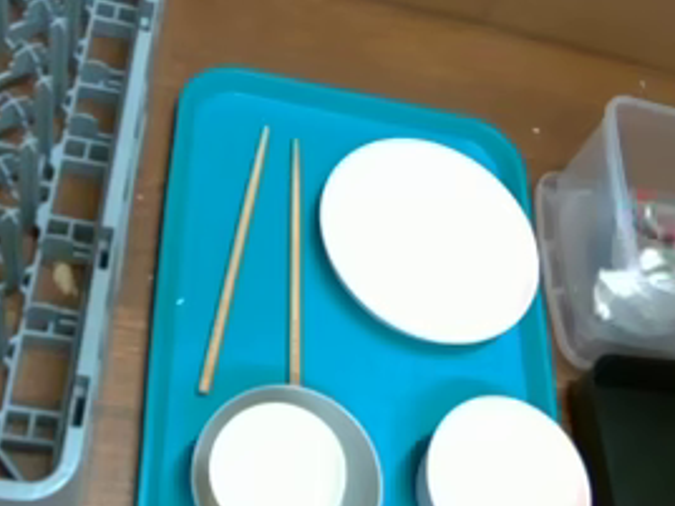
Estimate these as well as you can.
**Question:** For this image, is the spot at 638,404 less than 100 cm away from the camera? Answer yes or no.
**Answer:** yes

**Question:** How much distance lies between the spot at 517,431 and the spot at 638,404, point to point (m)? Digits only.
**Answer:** 0.154

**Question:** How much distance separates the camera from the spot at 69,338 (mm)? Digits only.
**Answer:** 523

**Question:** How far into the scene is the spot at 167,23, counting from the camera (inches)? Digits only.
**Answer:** 28.0

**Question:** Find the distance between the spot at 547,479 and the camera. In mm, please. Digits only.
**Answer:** 555

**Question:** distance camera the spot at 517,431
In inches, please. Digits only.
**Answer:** 22.2

